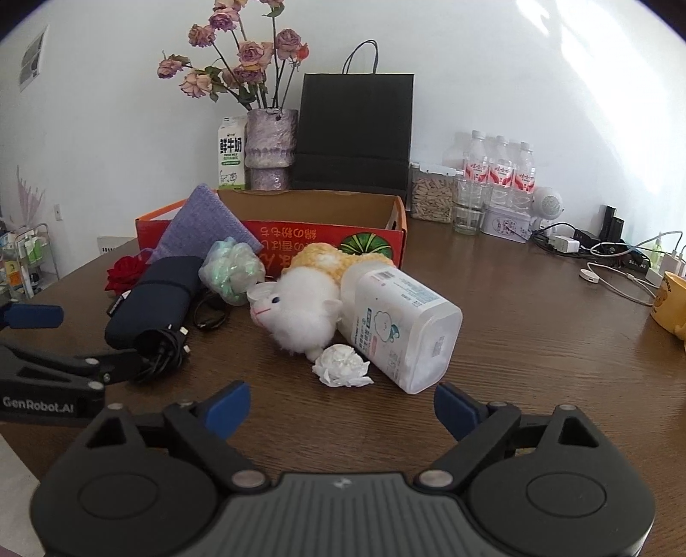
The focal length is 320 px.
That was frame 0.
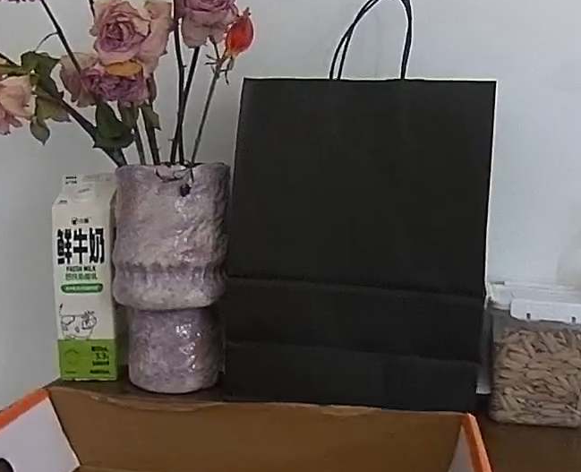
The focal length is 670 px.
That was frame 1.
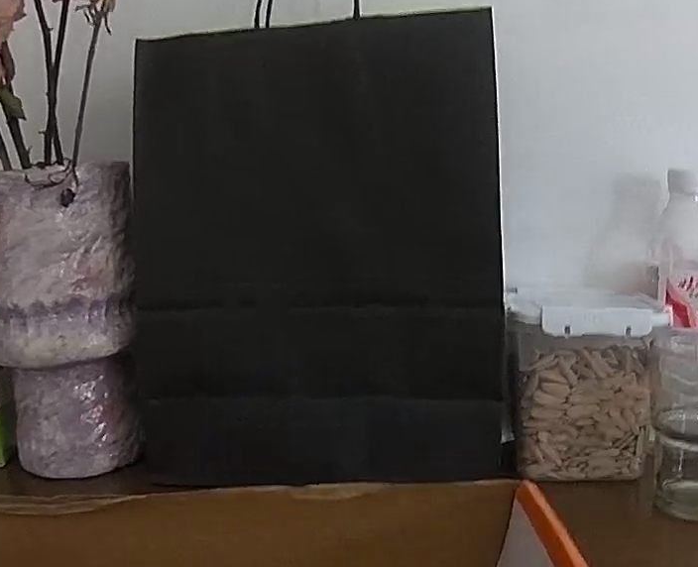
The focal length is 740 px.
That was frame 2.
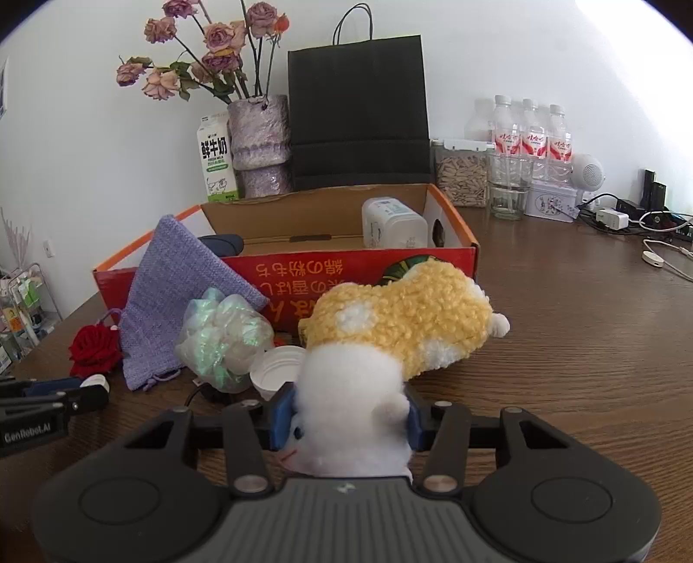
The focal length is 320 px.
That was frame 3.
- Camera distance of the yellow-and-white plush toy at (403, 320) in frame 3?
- 14.1 cm
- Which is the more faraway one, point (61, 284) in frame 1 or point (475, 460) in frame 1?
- point (61, 284) in frame 1
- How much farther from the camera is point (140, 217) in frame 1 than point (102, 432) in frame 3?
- 51.4 cm
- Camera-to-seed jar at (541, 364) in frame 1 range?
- 59.0 cm
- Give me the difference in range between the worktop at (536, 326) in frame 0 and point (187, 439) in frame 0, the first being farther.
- 23.3 cm
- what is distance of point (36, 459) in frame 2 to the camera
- 54.1 cm
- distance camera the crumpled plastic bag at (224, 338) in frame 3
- 17.6 cm
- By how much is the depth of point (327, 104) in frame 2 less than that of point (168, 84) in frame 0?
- 29.3 cm
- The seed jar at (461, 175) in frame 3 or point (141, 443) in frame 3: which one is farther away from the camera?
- the seed jar at (461, 175) in frame 3
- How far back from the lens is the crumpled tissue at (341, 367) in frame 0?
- 20.4 cm
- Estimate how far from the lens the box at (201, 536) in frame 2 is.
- 32.2 cm
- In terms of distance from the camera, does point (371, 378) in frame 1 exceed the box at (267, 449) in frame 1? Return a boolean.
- true
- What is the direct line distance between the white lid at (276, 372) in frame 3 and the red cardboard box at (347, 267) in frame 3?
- 8.0 cm
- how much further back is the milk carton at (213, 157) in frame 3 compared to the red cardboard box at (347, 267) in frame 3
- 39.1 cm
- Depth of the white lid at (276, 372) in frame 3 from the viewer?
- 19.1 cm
